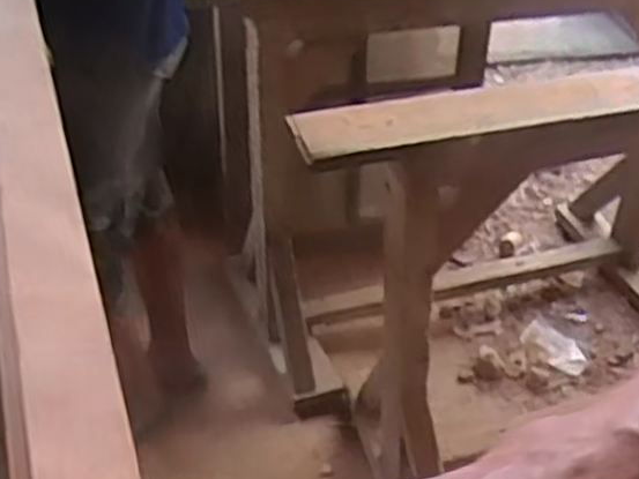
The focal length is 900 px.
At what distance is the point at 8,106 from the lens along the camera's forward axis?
0.645 meters

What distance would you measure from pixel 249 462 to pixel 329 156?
2.568 feet

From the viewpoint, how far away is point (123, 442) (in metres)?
0.429

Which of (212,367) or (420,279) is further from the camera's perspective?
(212,367)

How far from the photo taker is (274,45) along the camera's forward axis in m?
1.508

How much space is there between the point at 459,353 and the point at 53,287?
4.774 feet

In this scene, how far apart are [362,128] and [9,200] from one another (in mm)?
619

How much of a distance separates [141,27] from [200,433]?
30.98 inches

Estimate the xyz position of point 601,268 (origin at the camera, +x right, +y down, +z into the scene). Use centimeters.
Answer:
(65.6, 6.6, 203.2)

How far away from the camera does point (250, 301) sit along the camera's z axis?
80.27 inches

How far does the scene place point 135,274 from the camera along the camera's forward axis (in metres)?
1.599

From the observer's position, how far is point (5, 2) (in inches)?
32.09

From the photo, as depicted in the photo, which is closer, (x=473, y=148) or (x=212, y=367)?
(x=473, y=148)

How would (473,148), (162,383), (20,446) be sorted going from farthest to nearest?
(162,383) > (473,148) > (20,446)

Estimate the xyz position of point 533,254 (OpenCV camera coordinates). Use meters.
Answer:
(0.501, 0.035, 2.066)

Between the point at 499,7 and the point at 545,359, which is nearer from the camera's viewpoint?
the point at 499,7

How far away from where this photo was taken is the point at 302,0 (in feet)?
4.873

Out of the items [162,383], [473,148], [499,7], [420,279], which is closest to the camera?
[473,148]

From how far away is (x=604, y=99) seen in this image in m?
1.173

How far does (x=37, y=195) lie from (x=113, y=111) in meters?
0.730

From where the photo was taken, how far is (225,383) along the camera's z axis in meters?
1.770

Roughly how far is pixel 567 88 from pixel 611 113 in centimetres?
6.8

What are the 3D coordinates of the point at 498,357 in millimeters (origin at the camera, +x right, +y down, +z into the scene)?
(383, 251, 1872)
